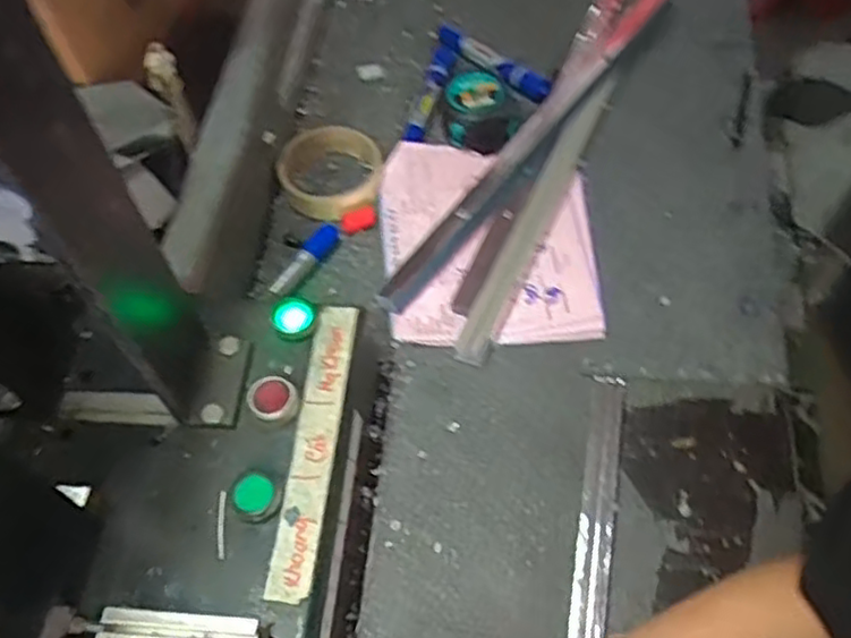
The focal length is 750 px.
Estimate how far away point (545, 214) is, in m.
0.606
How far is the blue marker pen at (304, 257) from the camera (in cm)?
60.1
